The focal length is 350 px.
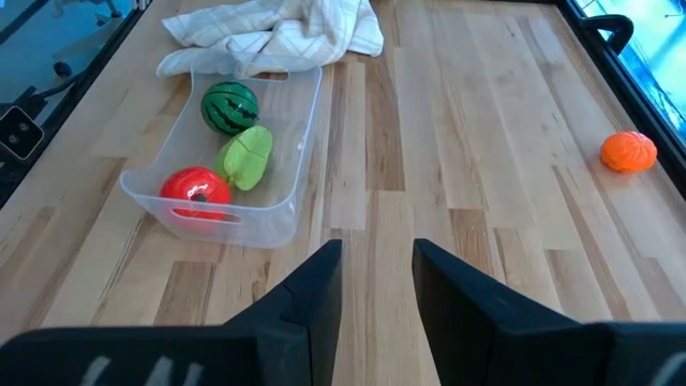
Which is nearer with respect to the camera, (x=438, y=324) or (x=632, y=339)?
(x=632, y=339)

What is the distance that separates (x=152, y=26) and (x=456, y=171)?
504 mm

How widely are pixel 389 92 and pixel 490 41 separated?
0.735 ft

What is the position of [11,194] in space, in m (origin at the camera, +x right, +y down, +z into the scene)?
(-0.340, -0.001, 0.346)

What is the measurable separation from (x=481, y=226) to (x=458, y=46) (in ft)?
1.075

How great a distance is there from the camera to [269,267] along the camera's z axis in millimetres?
317

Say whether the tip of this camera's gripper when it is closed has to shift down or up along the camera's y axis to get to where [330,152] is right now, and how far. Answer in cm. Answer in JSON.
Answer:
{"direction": "up", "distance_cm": 6.8}

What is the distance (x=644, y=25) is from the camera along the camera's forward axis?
58.8cm

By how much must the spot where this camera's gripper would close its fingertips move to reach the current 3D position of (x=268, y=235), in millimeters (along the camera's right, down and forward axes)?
(-82, 17, 201)

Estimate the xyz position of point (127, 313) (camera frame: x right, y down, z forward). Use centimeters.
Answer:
(-18.4, 9.8, 28.6)

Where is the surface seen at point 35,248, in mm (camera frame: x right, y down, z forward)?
(-287, 48, 315)

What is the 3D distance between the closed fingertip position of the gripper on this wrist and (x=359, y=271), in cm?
21.7

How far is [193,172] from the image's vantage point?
0.305m

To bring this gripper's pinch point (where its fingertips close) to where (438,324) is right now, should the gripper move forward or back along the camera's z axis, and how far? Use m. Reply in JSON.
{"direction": "back", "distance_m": 0.026}

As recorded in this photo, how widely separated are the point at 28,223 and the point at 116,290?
12.3 centimetres

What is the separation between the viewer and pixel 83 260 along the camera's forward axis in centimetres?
31.1

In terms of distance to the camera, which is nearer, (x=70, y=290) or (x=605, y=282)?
(x=70, y=290)

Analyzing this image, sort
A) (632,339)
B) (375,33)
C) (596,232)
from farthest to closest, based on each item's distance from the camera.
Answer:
(375,33) → (596,232) → (632,339)

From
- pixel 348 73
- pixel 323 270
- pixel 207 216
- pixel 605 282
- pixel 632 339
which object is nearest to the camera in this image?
pixel 632 339

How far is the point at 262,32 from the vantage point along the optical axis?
0.441 m

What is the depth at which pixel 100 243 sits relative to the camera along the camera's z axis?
32.1cm

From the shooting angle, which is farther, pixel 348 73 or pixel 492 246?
pixel 348 73

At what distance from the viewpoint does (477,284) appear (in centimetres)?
7.3

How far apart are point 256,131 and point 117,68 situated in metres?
0.274

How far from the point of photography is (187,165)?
37.9cm

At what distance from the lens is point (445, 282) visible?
7.8 cm

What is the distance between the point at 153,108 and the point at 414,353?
404 mm
